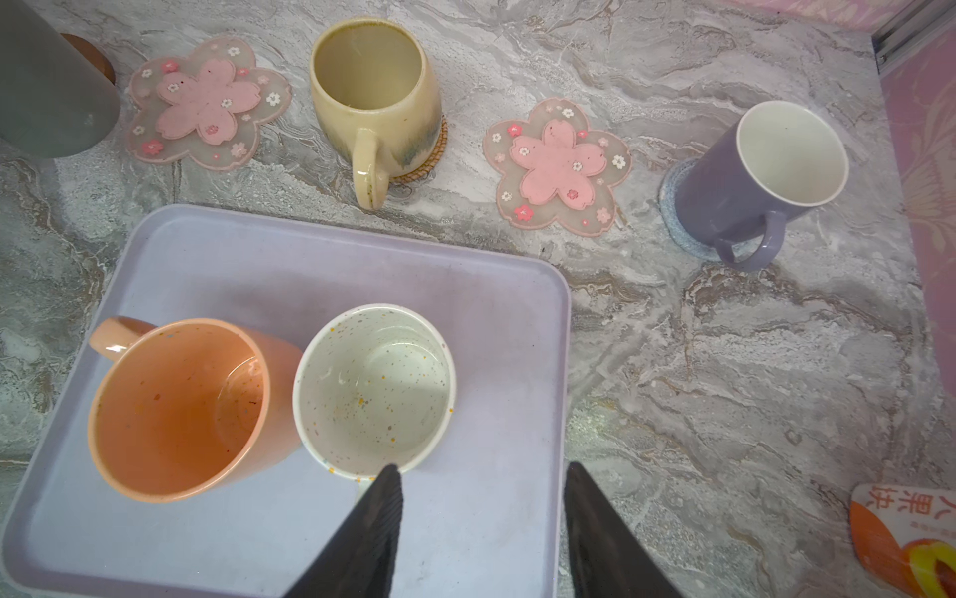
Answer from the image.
If you stood in front of the camera looking at it, would the pale blue knitted coaster at pixel 673,224 be on your right?
no
To drag the pale blue knitted coaster at pixel 673,224 toward the centre of the photo, which way should it be pulled, right or left?
left
Is it wrong to say the speckled white mug at pixel 375,389 isn't to the left of the peach-orange mug at pixel 175,409?
no
If something struck the peach-orange mug at pixel 175,409 on its left as seen in the photo, would the peach-orange mug at pixel 175,409 move toward the edge or the middle of the frame?
the middle
